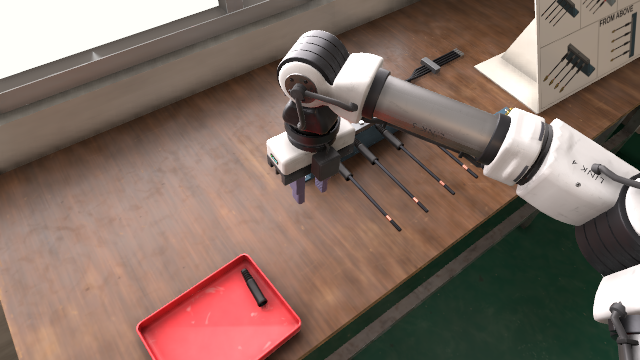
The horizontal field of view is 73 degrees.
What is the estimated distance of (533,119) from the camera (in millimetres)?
421

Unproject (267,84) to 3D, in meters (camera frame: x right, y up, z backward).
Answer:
(-0.118, 0.216, -0.969)

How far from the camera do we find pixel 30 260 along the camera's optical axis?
689 mm

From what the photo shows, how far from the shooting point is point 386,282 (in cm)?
68.7

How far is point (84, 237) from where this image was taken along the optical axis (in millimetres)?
718

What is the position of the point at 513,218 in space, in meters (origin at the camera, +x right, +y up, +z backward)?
(0.667, -0.133, -1.480)

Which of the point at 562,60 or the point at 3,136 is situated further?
the point at 562,60

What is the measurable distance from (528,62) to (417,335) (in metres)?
0.888

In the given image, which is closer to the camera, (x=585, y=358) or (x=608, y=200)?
(x=608, y=200)

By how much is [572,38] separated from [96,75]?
0.977 meters

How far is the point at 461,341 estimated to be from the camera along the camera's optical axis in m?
1.386

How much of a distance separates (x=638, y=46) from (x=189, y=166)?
3.616 ft

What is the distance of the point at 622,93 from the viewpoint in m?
0.992

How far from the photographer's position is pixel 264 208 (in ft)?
2.510

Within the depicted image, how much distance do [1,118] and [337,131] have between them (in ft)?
2.053

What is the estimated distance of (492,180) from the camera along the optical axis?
822 mm

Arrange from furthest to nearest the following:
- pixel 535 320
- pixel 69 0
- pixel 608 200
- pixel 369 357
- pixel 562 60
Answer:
pixel 535 320, pixel 369 357, pixel 562 60, pixel 69 0, pixel 608 200

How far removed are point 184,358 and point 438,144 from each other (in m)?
0.451

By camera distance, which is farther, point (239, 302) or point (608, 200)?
point (239, 302)

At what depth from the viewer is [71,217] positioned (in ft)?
2.429

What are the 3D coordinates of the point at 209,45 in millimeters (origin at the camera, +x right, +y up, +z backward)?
(-232, 283, -903)

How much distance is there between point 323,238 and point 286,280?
0.098 meters

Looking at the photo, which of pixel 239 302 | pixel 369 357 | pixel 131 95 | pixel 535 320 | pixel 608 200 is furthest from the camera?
pixel 535 320
